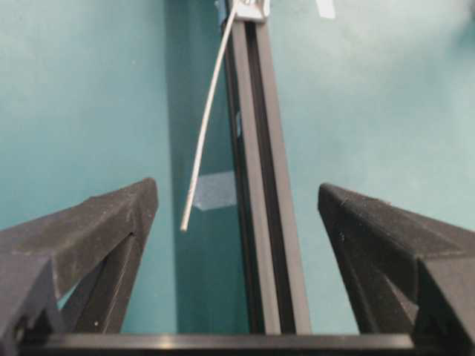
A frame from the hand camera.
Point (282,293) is 1.2 inches above the work surface.
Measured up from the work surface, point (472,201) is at 0.0 inches.
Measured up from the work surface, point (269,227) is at 1.3 inches.
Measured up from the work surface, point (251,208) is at 1.4 inches.
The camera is 8.4 inches above the work surface.
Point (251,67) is 1.3 inches above the work surface.
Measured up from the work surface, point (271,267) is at 1.4 inches.
